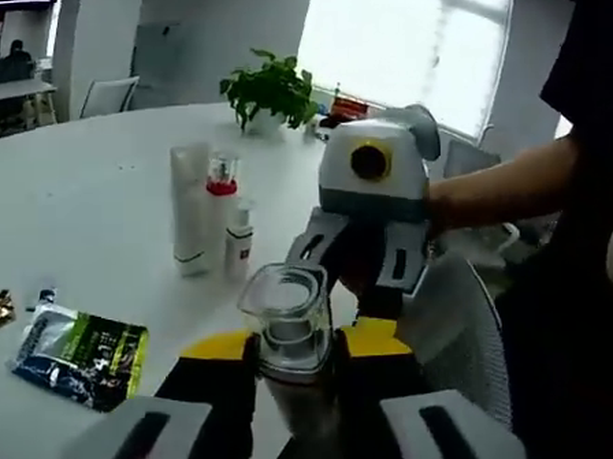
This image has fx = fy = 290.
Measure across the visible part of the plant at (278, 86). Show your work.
Real size: about 35.5 cm
Edges: (226, 100), (310, 79)
Size in the image = sqrt((310 - 226)^2 + (100 - 79)^2) = 87 px
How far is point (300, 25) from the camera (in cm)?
235.1
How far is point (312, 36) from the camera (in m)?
2.359
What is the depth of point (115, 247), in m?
0.396
